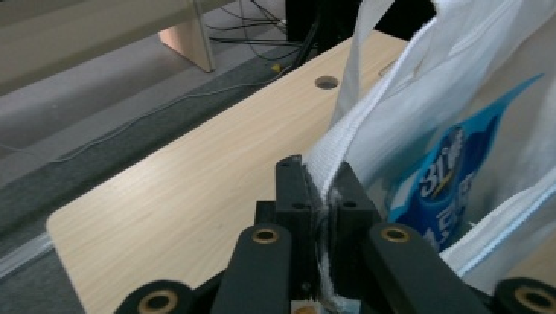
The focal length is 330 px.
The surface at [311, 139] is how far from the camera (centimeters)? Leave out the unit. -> 57
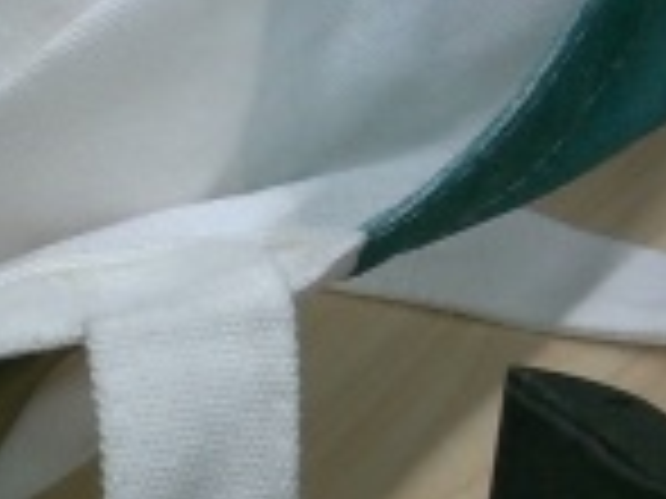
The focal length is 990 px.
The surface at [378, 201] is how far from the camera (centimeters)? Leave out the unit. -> 15
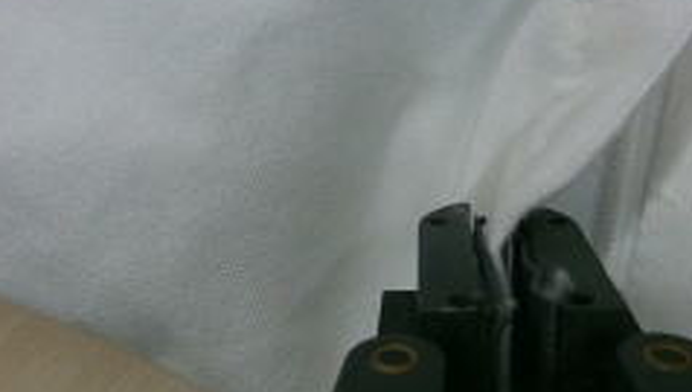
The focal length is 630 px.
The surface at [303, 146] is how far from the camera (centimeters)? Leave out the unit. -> 14
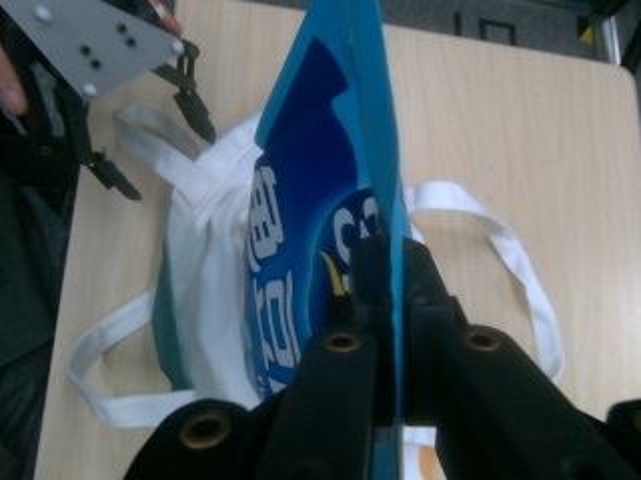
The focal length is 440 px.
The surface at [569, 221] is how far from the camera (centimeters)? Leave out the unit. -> 45
